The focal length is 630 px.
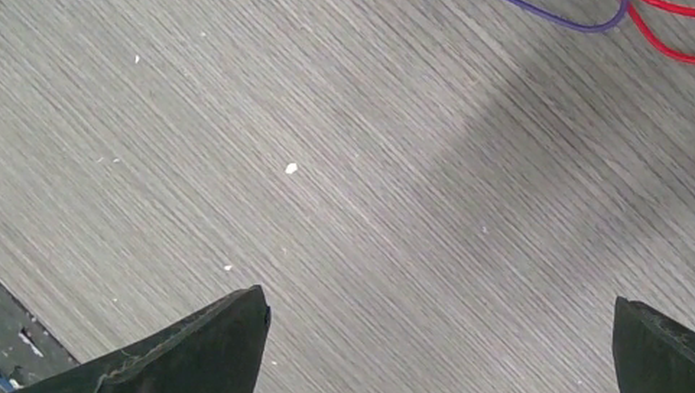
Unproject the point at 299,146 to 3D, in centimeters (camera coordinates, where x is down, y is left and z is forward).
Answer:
(-1.9, 1.7, 25.5)

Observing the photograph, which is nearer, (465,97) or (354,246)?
(465,97)

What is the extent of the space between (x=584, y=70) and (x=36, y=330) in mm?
324

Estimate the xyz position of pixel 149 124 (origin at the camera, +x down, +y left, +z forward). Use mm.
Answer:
(-30, 83, 287)

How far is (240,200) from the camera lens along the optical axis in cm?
27.7

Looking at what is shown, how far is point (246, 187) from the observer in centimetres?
27.3

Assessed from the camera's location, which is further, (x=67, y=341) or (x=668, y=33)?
(x=67, y=341)

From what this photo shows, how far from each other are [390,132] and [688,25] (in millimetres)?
107

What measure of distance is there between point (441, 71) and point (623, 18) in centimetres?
6.3

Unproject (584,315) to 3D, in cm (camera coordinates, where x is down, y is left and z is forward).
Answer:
(4.4, -8.7, 21.8)

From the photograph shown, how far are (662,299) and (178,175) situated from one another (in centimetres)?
20.6

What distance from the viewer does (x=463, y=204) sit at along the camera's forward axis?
0.750 feet

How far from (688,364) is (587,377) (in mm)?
142

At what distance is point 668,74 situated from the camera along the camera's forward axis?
183mm

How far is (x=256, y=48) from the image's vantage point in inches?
9.86

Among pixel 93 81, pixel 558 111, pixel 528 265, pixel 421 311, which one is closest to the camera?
pixel 558 111

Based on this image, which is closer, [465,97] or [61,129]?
[465,97]

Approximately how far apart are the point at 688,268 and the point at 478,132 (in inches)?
3.38

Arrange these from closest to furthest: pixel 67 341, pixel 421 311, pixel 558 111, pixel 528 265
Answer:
pixel 558 111 < pixel 528 265 < pixel 421 311 < pixel 67 341

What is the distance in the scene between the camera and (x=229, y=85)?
10.31 inches

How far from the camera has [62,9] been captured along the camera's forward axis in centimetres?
29.0

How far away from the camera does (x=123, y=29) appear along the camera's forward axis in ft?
0.912

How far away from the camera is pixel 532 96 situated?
0.205 meters
